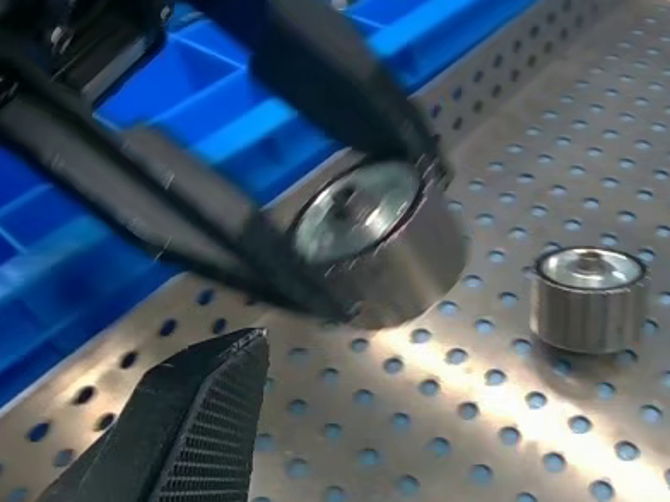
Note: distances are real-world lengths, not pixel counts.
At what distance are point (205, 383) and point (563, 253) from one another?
0.560 ft

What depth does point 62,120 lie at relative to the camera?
13.1 centimetres

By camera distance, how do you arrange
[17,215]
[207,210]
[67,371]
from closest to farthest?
[207,210] < [67,371] < [17,215]

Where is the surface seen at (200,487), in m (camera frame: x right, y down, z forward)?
(-0.015, 0.026, 0.075)

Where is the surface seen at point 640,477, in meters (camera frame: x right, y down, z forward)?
(0.089, 0.066, 0.186)

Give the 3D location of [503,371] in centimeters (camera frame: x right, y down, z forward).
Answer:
(5.6, 4.0, 22.0)

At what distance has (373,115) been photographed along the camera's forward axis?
16.7 cm

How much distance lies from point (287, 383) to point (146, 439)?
0.16 meters

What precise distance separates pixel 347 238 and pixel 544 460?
9.8 centimetres

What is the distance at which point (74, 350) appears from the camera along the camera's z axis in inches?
8.56

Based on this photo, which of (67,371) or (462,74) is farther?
(462,74)

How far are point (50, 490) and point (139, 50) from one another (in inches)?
4.96

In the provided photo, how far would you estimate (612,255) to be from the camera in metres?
0.22

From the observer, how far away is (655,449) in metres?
0.19

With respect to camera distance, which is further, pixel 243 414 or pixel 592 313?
pixel 592 313

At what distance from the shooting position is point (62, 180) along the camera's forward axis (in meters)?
0.13

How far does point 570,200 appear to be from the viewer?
276 millimetres

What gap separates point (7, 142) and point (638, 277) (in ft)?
0.57

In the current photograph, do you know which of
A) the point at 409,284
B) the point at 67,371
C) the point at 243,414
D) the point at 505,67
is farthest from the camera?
the point at 505,67

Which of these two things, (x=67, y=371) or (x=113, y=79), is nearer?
(x=113, y=79)

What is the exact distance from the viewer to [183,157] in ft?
0.43

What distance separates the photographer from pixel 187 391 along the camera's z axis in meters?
0.08

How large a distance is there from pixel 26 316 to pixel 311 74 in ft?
0.35
